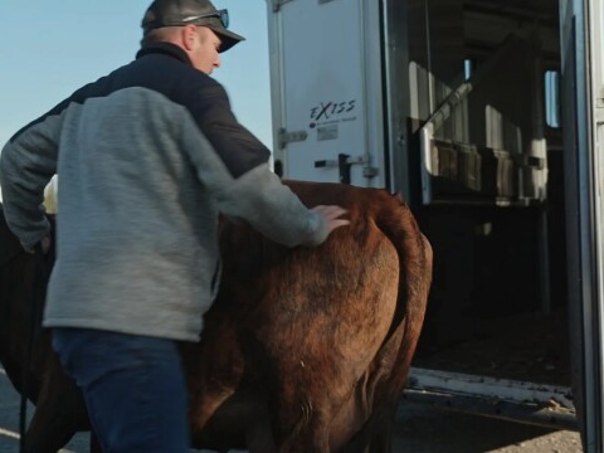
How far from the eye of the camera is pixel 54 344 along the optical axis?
2245 mm

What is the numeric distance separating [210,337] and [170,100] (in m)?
1.12

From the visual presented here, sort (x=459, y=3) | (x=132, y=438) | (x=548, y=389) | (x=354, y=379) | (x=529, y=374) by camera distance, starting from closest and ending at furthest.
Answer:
1. (x=132, y=438)
2. (x=354, y=379)
3. (x=548, y=389)
4. (x=529, y=374)
5. (x=459, y=3)

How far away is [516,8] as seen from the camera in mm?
7277

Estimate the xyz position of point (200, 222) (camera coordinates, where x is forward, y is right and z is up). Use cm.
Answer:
(230, -28, 1)

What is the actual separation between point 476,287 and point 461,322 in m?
0.43

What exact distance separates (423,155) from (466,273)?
43.7 inches

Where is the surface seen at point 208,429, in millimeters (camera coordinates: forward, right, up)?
(3165, -359, -778)

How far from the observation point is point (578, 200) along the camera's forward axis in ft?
12.3

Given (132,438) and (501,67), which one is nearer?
(132,438)

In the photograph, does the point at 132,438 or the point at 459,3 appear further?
the point at 459,3

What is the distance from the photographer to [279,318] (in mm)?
3028

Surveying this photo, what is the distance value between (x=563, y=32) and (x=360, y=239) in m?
1.73

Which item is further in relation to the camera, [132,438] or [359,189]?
[359,189]

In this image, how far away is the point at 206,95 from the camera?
89.0 inches

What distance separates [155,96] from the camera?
221 centimetres

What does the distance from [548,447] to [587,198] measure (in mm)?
2510

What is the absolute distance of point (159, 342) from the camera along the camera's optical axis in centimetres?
216

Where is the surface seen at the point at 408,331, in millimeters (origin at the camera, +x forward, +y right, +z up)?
(3230, 418, -413)

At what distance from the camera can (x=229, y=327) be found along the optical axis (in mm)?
3057

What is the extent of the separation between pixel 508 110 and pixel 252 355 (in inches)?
176

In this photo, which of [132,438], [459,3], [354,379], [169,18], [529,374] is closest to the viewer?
[132,438]

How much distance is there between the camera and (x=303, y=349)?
2.99 meters
